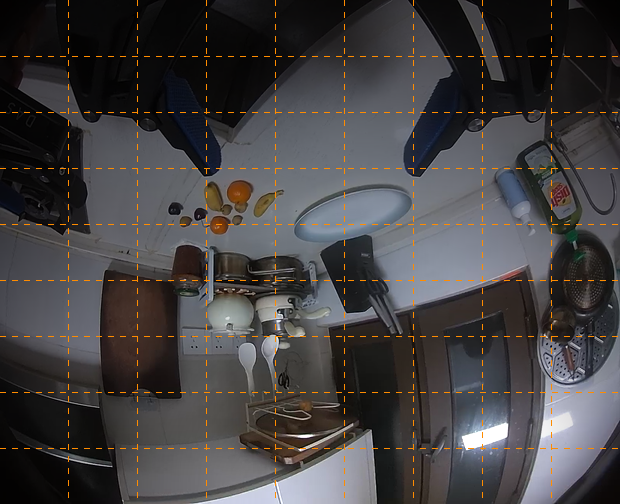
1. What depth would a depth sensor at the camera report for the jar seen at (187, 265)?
Somewhere near 63.6 centimeters.
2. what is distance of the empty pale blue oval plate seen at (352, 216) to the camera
Around 62.7 centimeters.
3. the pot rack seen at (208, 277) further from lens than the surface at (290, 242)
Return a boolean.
False
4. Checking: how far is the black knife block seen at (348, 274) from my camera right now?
That's 71.2 centimeters.
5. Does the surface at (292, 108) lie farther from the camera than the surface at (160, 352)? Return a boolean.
False
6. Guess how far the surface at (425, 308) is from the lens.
The depth is 64.3 centimeters.
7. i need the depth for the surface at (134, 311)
It's roughly 56.2 centimeters from the lens.
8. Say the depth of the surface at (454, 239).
It's about 60.1 centimeters away.
